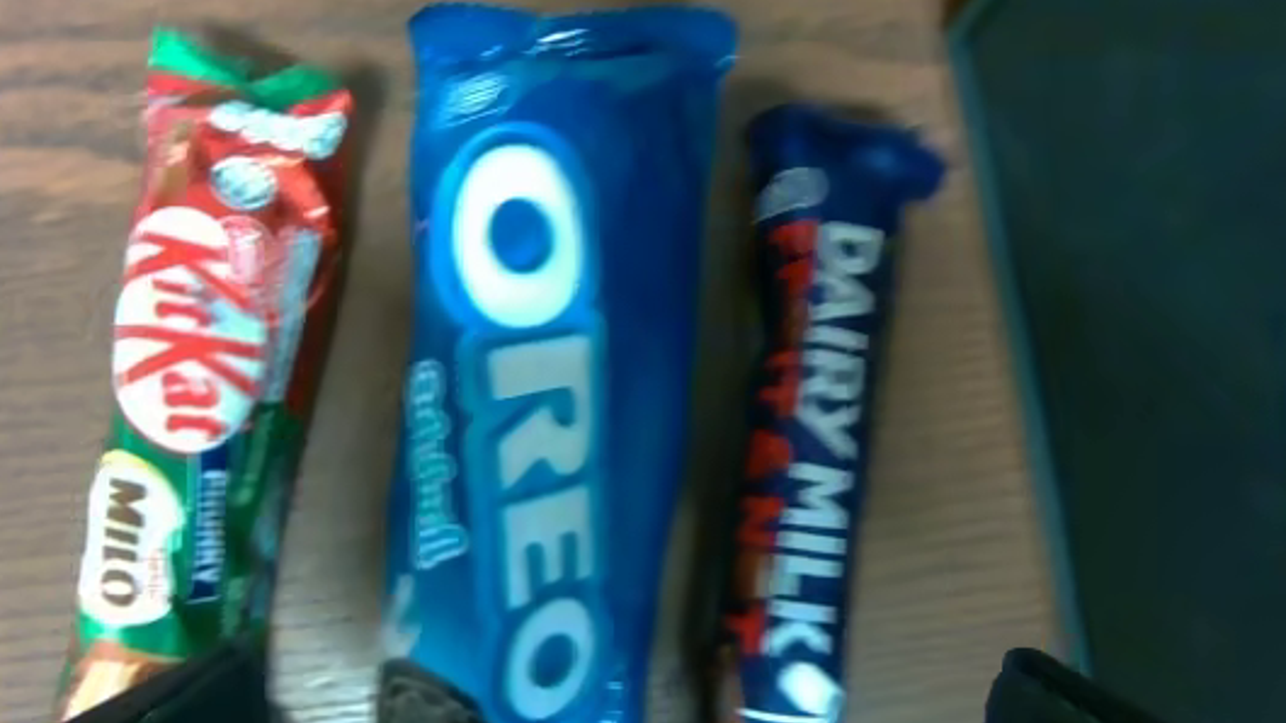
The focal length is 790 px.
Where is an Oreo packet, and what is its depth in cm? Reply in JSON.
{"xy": [542, 459], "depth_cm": 11.9}
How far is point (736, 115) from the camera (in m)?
0.162
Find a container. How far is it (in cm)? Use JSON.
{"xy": [1197, 340], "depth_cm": 11.3}
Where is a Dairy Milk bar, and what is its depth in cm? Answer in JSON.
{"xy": [823, 459], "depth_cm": 13.0}
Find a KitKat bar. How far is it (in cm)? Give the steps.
Position in the image: (200, 386)
Edge pixels: (112, 374), (314, 402)
Apparent size = √((314 − 112)² + (402 − 374)²) = 204 px
Physical size ≈ 3.4 cm
Depth = focal length × physical size ÷ apparent size = 790 × 3.4 ÷ 204 = 13.2 cm
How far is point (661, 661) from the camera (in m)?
0.155
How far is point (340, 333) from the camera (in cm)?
15.6
